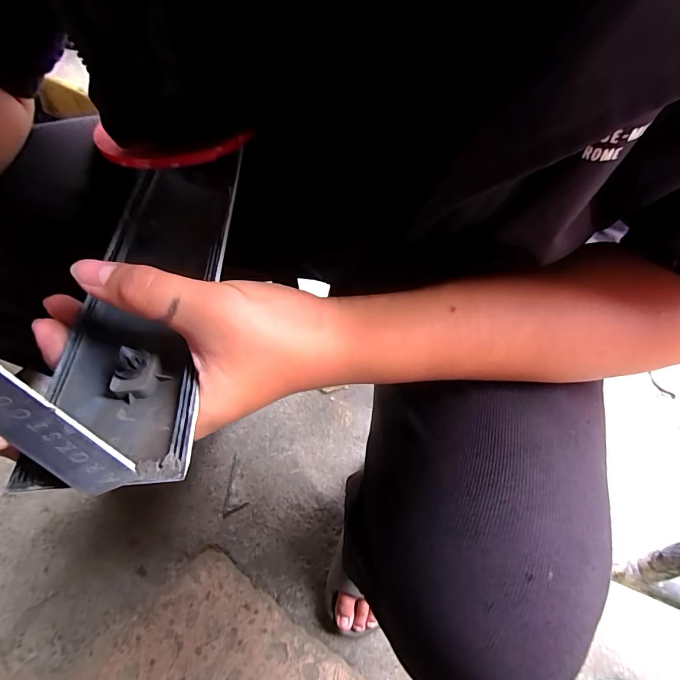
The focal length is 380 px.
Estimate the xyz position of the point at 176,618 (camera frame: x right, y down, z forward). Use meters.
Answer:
(-0.260, 0.445, 0.599)

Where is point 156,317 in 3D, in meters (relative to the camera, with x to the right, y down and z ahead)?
(-0.079, -0.009, 0.169)

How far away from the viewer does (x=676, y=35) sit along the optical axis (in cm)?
11.4

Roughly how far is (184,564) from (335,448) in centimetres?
31.6

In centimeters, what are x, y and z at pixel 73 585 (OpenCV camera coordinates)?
(-43.7, 40.6, 62.4)

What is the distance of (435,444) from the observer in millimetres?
224

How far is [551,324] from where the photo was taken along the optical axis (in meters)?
0.207

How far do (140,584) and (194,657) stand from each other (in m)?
0.142

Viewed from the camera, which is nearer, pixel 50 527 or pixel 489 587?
pixel 489 587

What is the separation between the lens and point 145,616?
0.601m

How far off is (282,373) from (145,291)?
0.068m

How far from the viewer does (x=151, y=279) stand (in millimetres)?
167

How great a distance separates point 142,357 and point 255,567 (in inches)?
23.09

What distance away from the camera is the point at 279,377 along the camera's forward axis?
0.185m

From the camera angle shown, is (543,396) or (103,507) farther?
(103,507)

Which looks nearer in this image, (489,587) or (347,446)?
(489,587)

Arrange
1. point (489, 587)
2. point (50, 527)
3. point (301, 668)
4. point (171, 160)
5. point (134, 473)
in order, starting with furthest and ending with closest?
point (50, 527) → point (301, 668) → point (171, 160) → point (489, 587) → point (134, 473)

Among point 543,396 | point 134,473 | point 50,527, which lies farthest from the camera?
point 50,527

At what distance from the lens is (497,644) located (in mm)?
165

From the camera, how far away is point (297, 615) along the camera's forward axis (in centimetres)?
60.3

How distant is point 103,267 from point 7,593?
30.41 inches

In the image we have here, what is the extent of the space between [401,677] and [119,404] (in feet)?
2.153

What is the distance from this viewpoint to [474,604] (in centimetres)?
17.1
